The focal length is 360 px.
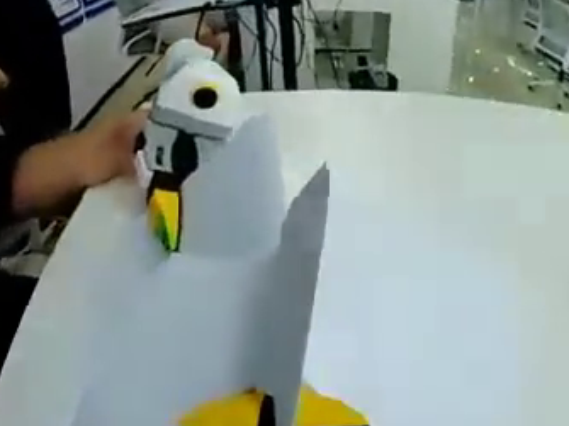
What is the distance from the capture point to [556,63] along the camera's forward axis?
6.986 feet

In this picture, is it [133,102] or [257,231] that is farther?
[133,102]

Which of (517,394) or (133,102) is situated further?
(133,102)

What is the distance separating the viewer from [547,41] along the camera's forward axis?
2187 millimetres

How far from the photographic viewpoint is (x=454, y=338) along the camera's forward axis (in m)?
0.246

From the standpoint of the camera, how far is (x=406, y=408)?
0.210 m

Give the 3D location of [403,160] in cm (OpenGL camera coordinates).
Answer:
(14.4, 6.4, -41.4)

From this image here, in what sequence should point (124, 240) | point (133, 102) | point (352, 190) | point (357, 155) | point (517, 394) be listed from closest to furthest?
point (517, 394) → point (124, 240) → point (352, 190) → point (357, 155) → point (133, 102)

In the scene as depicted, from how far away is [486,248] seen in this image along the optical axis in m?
0.308

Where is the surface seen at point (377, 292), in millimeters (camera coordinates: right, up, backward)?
(77, -65, -283)

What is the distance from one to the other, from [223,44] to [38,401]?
6.740 feet

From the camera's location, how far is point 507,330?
24.5 cm

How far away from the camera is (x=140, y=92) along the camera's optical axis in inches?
98.63

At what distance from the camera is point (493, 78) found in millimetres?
2619

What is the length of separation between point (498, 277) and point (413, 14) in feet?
5.846

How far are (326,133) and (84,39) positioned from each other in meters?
2.443

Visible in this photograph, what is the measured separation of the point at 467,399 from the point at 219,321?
0.658 feet
